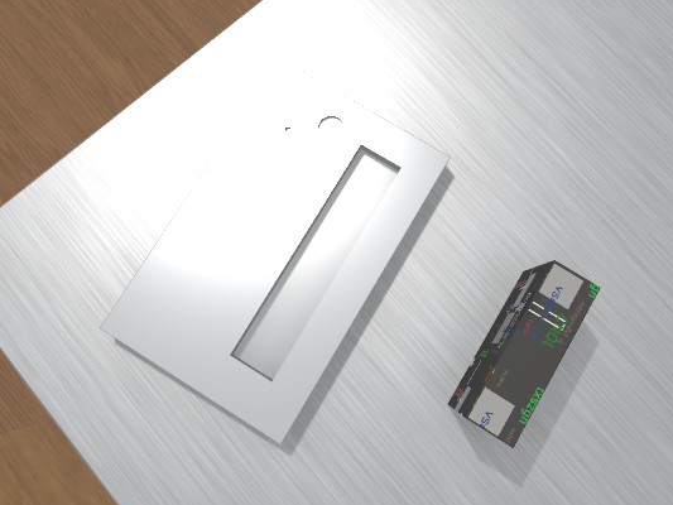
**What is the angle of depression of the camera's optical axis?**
around 83°

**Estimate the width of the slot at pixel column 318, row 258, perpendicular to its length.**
around 32 millimeters

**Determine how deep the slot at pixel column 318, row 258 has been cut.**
around 13 millimeters

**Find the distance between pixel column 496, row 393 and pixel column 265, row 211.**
around 186 millimeters

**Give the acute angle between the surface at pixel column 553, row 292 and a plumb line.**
around 90°

